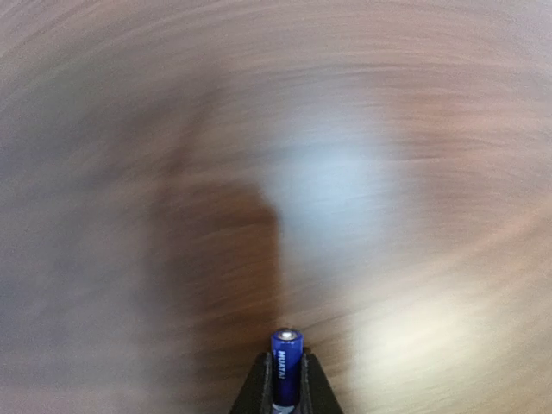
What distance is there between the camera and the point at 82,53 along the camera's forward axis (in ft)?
0.312

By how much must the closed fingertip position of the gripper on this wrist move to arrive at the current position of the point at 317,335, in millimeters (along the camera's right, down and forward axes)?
(11, -11, 2)

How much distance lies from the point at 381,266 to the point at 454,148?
5.3 cm

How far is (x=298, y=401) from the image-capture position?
0.088 m

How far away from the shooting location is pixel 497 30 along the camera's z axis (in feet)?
0.315

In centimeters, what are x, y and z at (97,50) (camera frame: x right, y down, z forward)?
(-8.2, -7.2, 9.5)

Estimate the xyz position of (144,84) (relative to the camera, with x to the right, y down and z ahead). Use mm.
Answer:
(-53, -51, 95)

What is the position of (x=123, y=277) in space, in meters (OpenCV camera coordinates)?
(-0.059, 0.023, 0.095)

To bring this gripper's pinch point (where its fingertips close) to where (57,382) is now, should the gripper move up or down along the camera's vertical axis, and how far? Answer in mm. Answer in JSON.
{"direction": "down", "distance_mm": 28}

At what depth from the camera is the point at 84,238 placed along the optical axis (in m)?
0.095

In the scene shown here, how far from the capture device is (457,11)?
96 mm

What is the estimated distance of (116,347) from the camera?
0.311ft

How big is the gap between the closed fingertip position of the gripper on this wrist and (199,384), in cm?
3.5

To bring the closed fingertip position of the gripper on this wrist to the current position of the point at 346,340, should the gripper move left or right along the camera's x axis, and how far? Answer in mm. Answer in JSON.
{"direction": "right", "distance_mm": 21}

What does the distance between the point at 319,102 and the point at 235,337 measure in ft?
0.286

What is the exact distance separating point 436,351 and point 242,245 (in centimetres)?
8.6

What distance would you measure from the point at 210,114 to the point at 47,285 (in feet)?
0.332

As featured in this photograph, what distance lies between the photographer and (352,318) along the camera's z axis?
95 millimetres

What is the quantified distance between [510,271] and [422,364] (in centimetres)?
5.4

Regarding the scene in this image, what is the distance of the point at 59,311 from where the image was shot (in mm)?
95

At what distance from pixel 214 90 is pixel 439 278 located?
107 millimetres

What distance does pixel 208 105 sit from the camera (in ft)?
0.313
